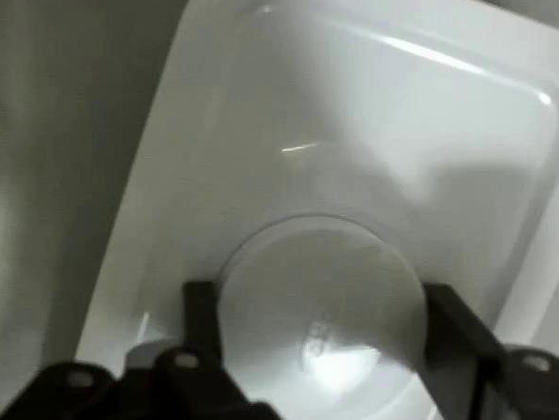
distance from camera to the spot at (292, 81)? -> 17.0 cm
I want to know how far the spot at (385, 215) is from the camera. -> 18.1 cm
how far away is the spot at (436, 220) from the camera in this shot -> 18.2 cm
Who is nearer to the camera, the spot at (186, 315) or the spot at (364, 177)? -> the spot at (186, 315)
Find the difference in distance from the camera, the spot at (92, 264) versus the spot at (433, 41). -> 3.2 cm
Next, the distance between the spot at (92, 264) and the spot at (364, 177). -> 8.4 cm
